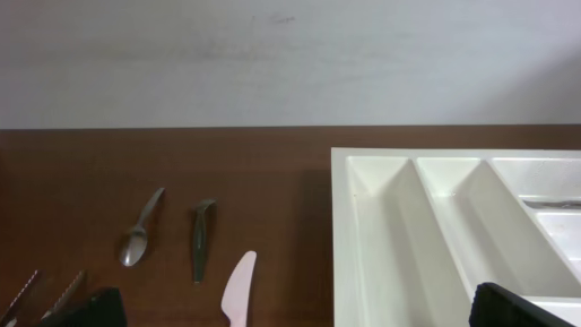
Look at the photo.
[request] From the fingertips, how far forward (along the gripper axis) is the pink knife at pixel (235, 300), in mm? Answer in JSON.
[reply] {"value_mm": 157}
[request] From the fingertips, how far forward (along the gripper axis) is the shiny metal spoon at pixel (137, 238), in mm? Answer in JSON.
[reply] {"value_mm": 228}
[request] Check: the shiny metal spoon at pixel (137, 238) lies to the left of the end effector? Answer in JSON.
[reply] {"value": true}
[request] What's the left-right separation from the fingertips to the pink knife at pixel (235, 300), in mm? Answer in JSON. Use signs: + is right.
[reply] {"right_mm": -54}
